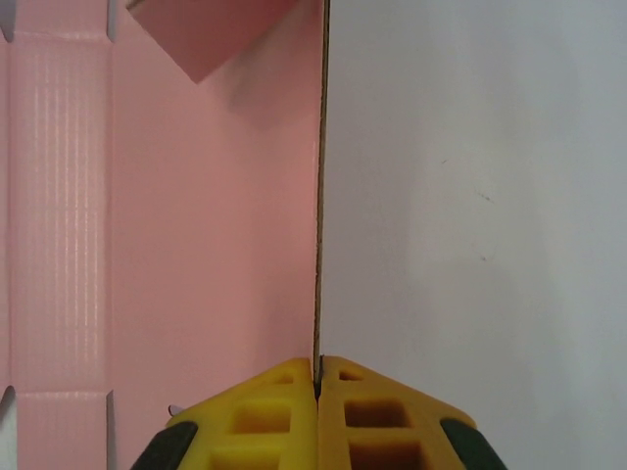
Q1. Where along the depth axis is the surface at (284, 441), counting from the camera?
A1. ~60 millimeters.

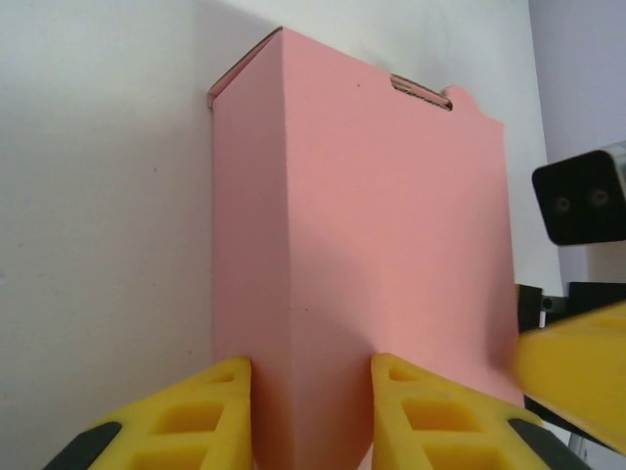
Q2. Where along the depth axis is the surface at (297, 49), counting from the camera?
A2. ~88 millimeters.

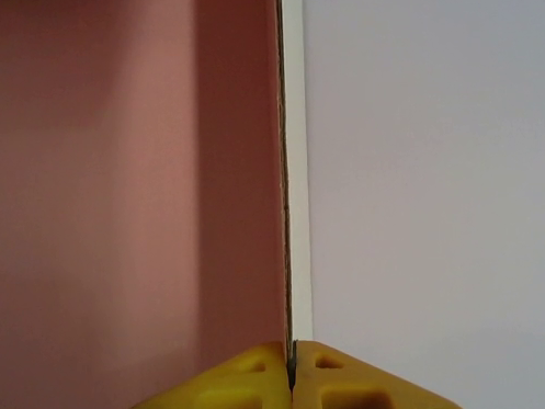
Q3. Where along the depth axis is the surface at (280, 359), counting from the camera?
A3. ~83 millimeters.

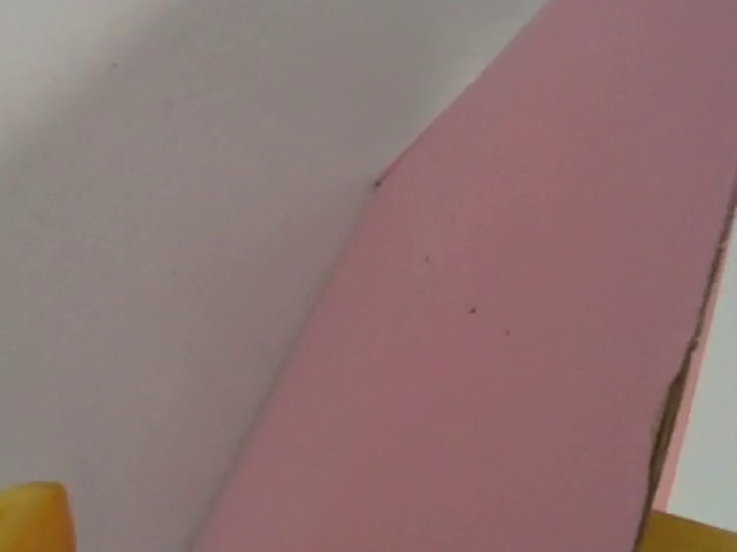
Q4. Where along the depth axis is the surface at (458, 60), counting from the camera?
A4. ~244 millimeters.

